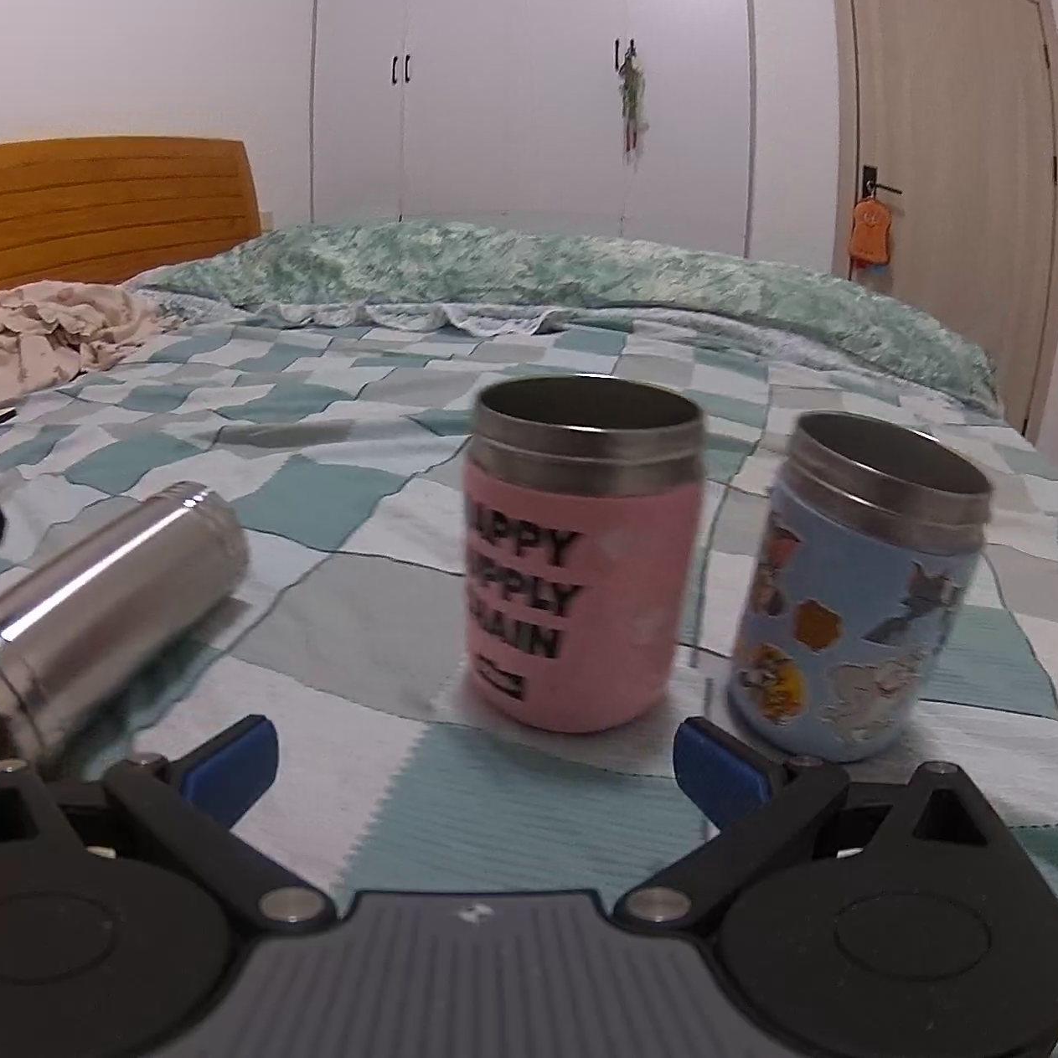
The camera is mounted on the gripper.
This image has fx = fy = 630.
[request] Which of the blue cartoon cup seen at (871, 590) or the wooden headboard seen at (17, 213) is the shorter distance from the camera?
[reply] The blue cartoon cup.
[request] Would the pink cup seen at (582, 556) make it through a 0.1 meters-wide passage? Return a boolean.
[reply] True
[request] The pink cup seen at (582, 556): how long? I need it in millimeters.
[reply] 133 millimeters.
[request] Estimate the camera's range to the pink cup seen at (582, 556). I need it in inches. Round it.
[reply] 7 inches.
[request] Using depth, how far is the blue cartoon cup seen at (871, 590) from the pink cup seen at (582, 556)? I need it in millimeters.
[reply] 91 millimeters.
